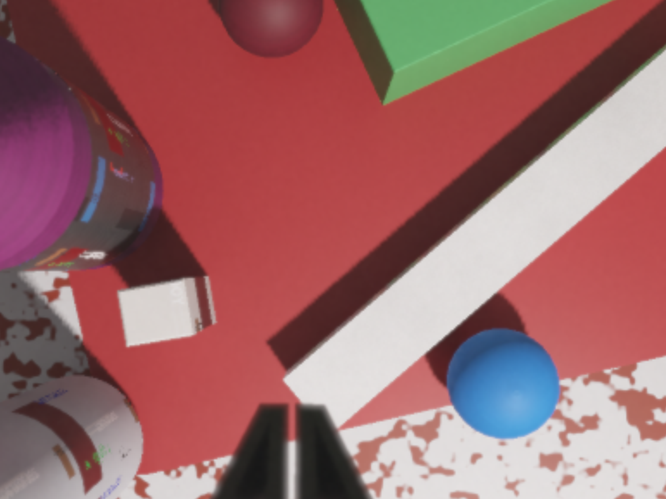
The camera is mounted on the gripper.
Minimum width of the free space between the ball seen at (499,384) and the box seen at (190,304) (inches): 3.6 in
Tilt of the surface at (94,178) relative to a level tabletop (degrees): 90 degrees
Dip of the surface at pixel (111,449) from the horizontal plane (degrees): 90 degrees
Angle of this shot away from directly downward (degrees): 1 degree
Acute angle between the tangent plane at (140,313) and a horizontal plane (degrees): 0 degrees
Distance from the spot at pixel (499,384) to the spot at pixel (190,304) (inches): 4.3 in
